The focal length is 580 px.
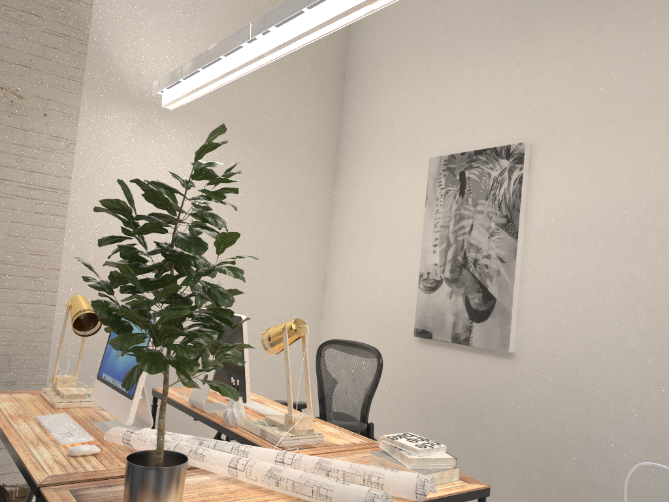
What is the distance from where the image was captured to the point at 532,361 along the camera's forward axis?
3133 millimetres

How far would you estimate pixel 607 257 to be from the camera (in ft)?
9.42

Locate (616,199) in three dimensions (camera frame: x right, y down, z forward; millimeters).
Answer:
(1395, -301, 2867)

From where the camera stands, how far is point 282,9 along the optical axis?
2.33m

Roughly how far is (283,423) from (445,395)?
1.42 meters

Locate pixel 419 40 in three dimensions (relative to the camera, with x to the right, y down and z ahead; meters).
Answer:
(0.60, -1.56, 4.12)

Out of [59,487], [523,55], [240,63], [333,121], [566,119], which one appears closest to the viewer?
[59,487]

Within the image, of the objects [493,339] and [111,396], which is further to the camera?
[493,339]

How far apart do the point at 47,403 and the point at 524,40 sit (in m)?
3.21

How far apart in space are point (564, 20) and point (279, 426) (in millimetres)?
2639

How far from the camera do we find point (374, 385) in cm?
318

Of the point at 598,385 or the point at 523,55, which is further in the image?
the point at 523,55

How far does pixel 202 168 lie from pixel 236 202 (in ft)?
8.86

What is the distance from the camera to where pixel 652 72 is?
9.17ft

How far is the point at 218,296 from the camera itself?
58.8 inches

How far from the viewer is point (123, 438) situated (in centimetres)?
208

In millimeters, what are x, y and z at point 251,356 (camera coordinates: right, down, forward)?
(-610, 712, 4273)

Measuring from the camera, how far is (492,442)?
10.7 feet

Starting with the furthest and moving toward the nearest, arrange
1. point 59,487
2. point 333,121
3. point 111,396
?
1. point 333,121
2. point 111,396
3. point 59,487

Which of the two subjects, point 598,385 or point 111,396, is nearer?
point 111,396

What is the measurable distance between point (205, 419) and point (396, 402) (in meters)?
1.57

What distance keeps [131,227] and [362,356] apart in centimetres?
205

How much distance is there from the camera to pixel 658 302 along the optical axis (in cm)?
266
